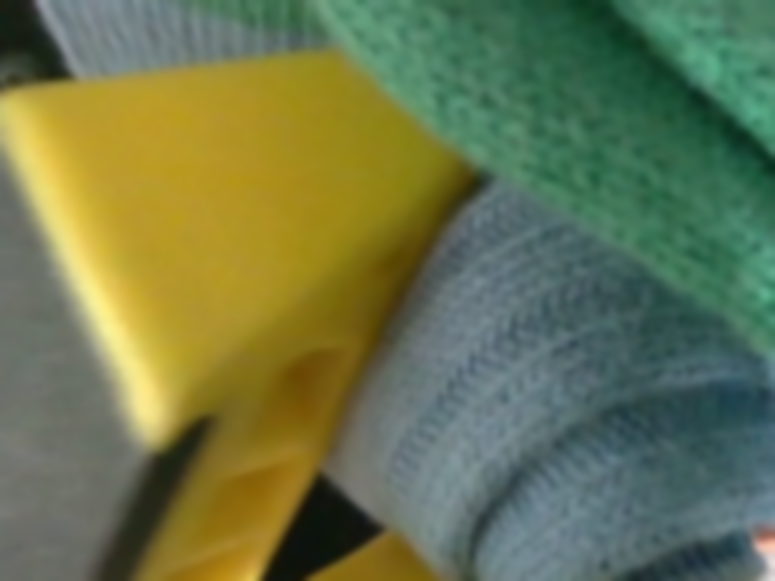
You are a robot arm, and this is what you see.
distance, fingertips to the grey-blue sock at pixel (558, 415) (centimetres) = 4
